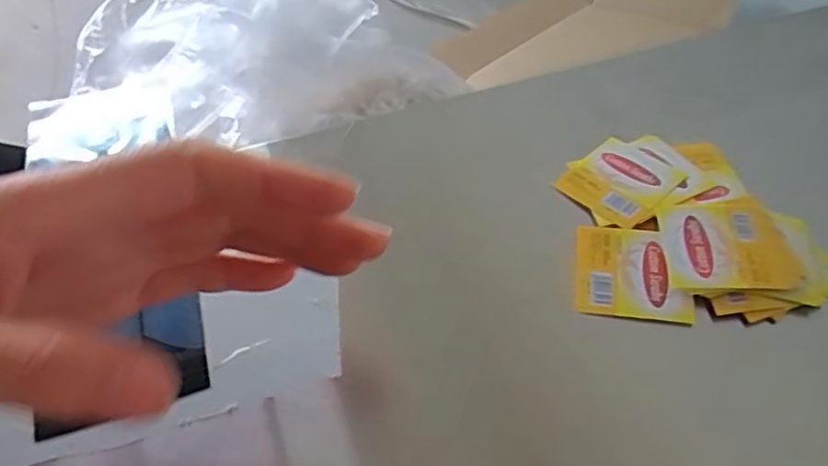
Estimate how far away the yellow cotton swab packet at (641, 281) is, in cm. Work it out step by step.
Endpoints: (573, 297), (693, 297)
Real size ≈ 4.7 cm
Size in the image = 693 - 573 = 120 px
Focal length ≈ 650 px
Depth = focal length * real size / size in the image = 650 * 4.7 / 120 = 25.5 cm
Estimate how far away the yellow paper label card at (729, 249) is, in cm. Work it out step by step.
Endpoints: (661, 243), (788, 243)
Real size ≈ 5.1 cm
Size in the image = 788 - 661 = 127 px
Depth = focal length * real size / size in the image = 650 * 5.1 / 127 = 26.1 cm
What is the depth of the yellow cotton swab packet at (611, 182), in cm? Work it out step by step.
Endpoints: (569, 162), (653, 215)
Real size ≈ 4.3 cm
Size in the image = sqrt((653 - 569)^2 + (215 - 162)^2) = 99 px
Depth = focal length * real size / size in the image = 650 * 4.3 / 99 = 28.2 cm
